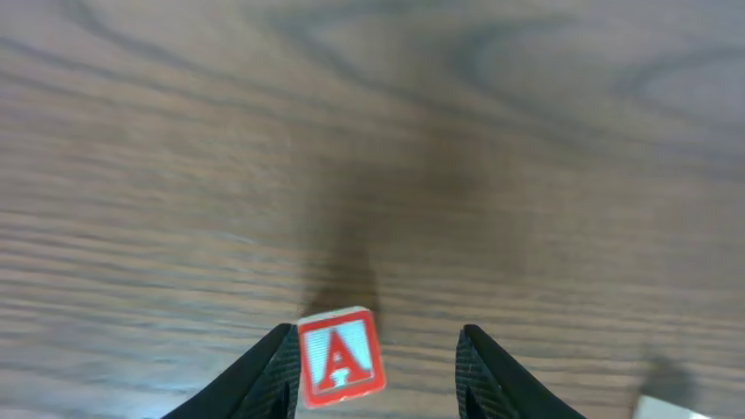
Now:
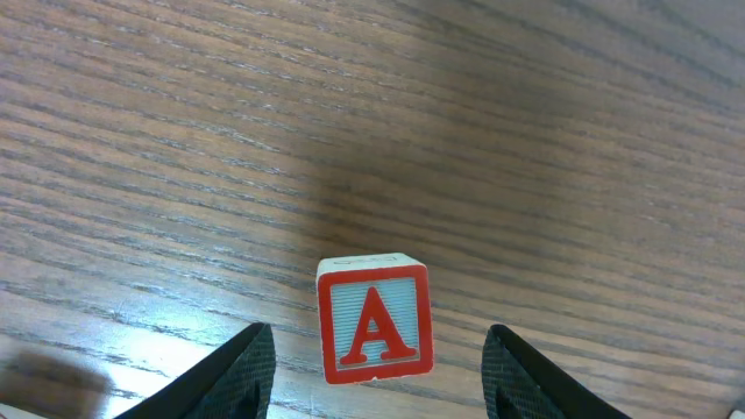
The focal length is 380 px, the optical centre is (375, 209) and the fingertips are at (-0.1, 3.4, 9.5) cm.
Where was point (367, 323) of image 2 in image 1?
[333, 356]
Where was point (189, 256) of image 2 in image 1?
[197, 330]
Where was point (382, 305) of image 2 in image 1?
[342, 341]
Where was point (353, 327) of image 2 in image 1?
[324, 361]
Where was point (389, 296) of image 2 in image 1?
[347, 334]
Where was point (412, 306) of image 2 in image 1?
[361, 341]
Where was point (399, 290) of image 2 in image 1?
[354, 329]
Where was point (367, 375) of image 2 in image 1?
[337, 395]
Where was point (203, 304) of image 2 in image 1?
[212, 366]
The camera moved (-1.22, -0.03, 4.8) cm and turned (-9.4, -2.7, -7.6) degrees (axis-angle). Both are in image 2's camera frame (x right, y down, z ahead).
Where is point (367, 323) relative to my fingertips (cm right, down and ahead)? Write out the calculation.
Match in image 1: (333, 356)
Lens distortion: small
Without the rotation = (333, 356) rotated by (9.4, 2.7, 7.6) degrees = (338, 282)
Parallax in y = 282 - 323 = -41 px
Pixels from centre = 282 - 209 = 73 px
Depth = (focal length × move down - pixels from centre × move ahead) / parallax = (380 × (-0.03) - 73 × 4.8) / (-41) = (-11.4 - 350.4) / (-41) = -361.8 / (-41) = 8.8 cm
Right of the camera = (x - centre x) × depth / focal length = (367 - 375) × 8.8 / 380 = -0.2 cm
Down from the camera = (y - centre y) × depth / focal length = (323 - 209) × 8.8 / 380 = 2.6 cm
From the fingertips = (right, down, depth) - fingertips = (-0.2, 2.6, 8.8) - (-0.1, 3.4, 9.5) = (-0.1, -0.8, -0.7) cm
Would closing now pinch that exact spot? yes
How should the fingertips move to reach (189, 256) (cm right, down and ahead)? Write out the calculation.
Match in image 1: (197, 330)
Lens distortion: small
Without the rotation = (197, 330) rotated by (9.4, 2.7, 7.6) degrees = (214, 241)
Parallax in x = 214 - 189 = 25 px
Pixels from centre = 214 - 375 = -161 px
Depth = (focal length × move right - pixels from centre × move ahead) / parallax = (380 × (-1.22) - (-161) × 4.8) / 25 = (-463.6 - (-772.8)) / 25 = 309.2 / 25 = 12.4 cm
Right of the camera = (x - centre x) × depth / focal length = (189 - 375) × 12.4 / 380 = -6.1 cm
Down from the camera = (y - centre y) × depth / focal length = (256 - 209) × 12.4 / 380 = 1.5 cm
From the fingertips = (right, down, depth) - fingertips = (-6.1, 1.5, 12.4) - (-0.1, 3.4, 9.5) = (-6.0, -1.9, 2.9) cm
Would closing now pinch that exact spot? no
